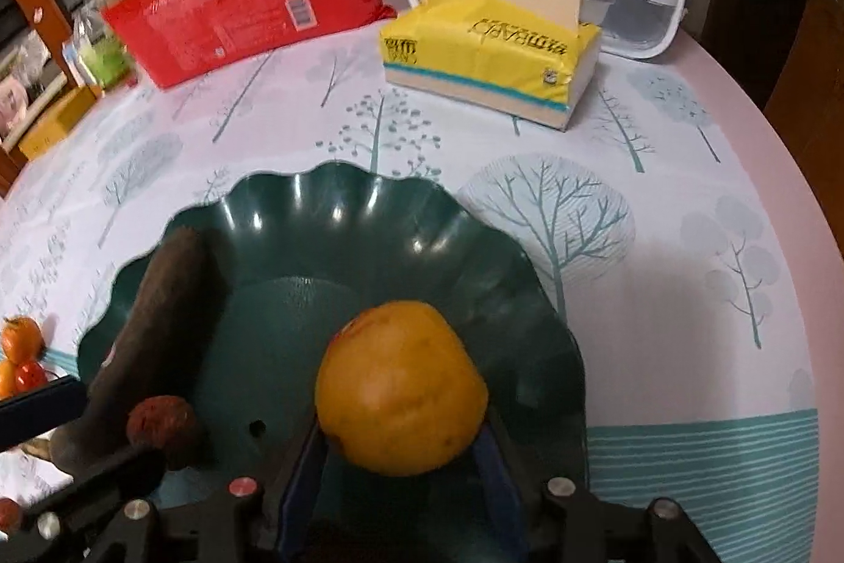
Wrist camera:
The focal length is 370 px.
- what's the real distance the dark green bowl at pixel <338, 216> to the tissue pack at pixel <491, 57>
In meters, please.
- 0.132 meters
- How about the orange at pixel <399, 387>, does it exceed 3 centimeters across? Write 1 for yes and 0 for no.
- 1
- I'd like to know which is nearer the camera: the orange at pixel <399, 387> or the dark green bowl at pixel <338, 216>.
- the orange
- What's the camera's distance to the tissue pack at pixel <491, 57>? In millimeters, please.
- 173 millimeters
